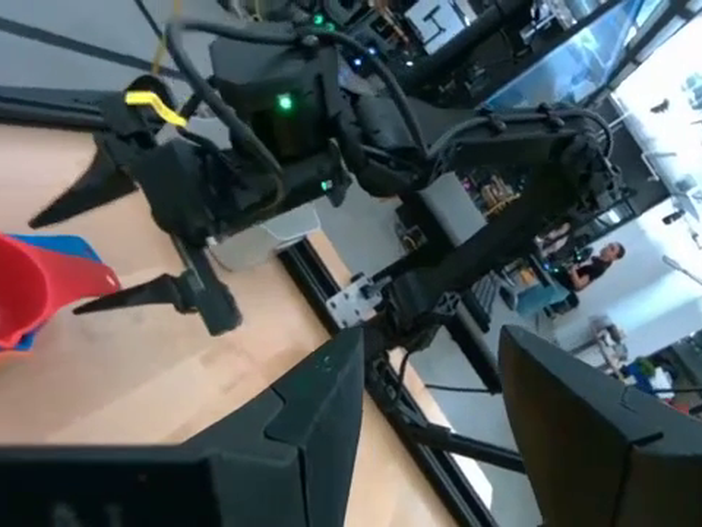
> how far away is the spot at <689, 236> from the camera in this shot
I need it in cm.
Roughly 430 centimeters.
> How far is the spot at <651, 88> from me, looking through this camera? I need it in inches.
Roughly 156 inches.
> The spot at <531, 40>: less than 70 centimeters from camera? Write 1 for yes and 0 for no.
0
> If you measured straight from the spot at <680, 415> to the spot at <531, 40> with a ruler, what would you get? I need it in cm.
Roughly 111 centimeters.
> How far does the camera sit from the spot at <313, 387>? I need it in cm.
Roughly 7 centimeters.
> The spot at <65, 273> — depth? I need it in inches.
Roughly 12 inches.
